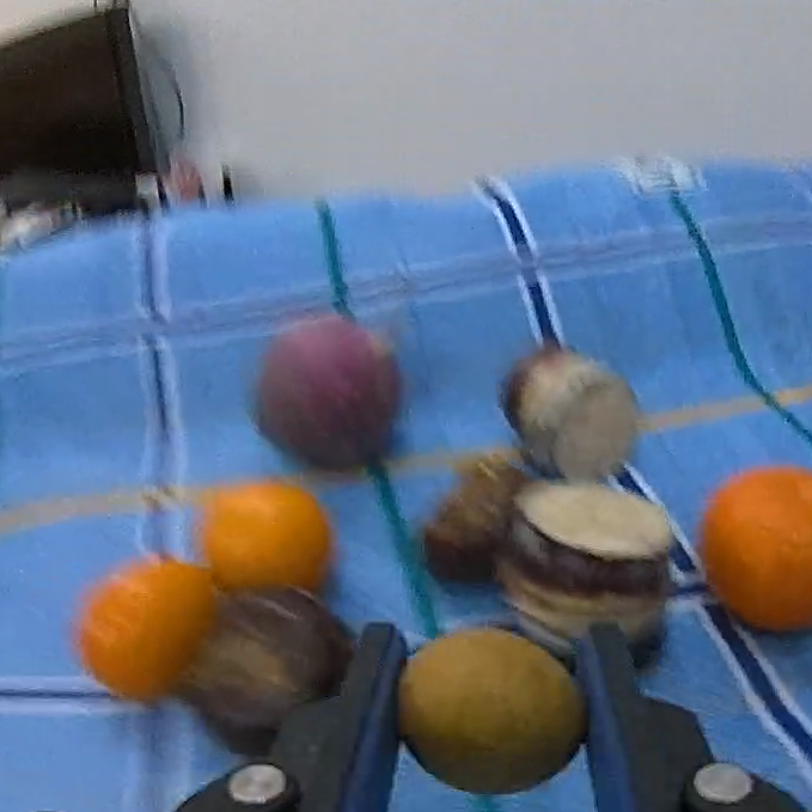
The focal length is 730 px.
(1) which direction does the blue checked cloth seen at (30, 423) need to be dragged to reach the purple round fruit seen at (329, 380), right or left?
Solution: right
(2) Is the purple round fruit seen at (329, 380) less than 0.1 metres wide from edge to edge? True or false?
Solution: true
